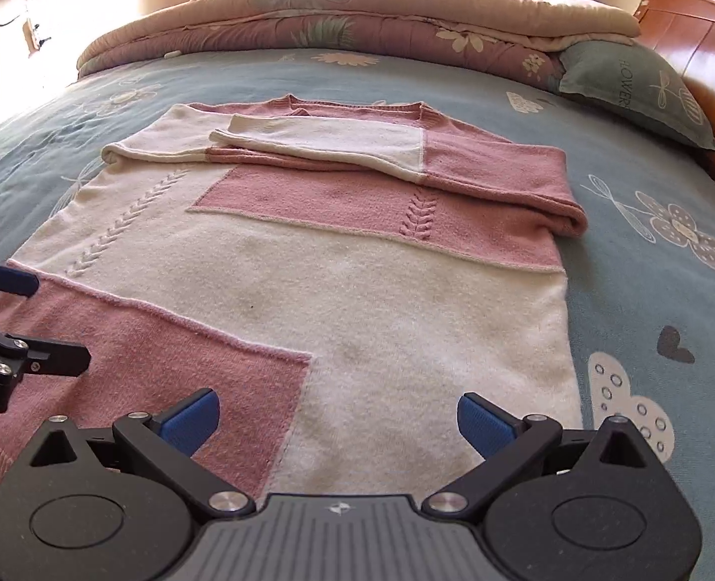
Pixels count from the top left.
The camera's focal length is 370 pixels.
Q: dist the spot at pixel (450, 196) to the spot at pixel (36, 343)?
[A] 7.2 cm
[B] 14.5 cm
[C] 59.0 cm
[D] 29.3 cm
A: D
Q: 40 cm: is the spot at pixel (175, 309) farther than that from the camera?
[A] No
[B] Yes
A: A
Q: Can you tell me which is farther away, the spot at pixel (189, 97) or the spot at pixel (111, 312)?
[A] the spot at pixel (111, 312)
[B] the spot at pixel (189, 97)
A: B
Q: Find which of the spot at pixel (36, 343) and the spot at pixel (506, 8) lies farther from the camera.
[A] the spot at pixel (506, 8)
[B] the spot at pixel (36, 343)
A: A
